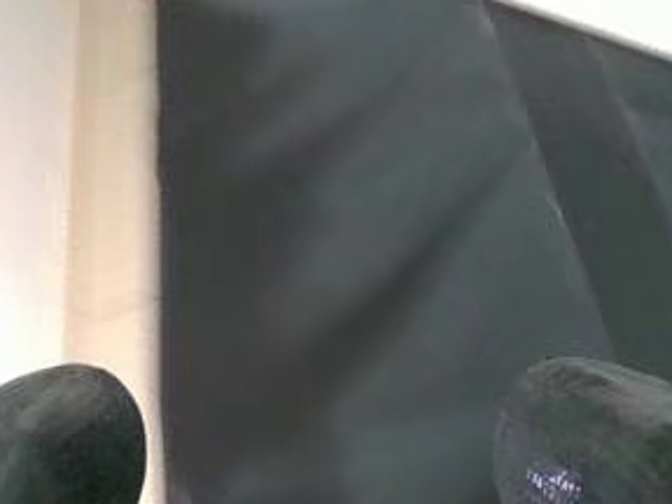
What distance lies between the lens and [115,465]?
0.281 ft

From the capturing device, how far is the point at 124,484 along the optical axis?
88 mm

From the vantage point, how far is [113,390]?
0.093m

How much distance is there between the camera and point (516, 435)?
0.326 ft
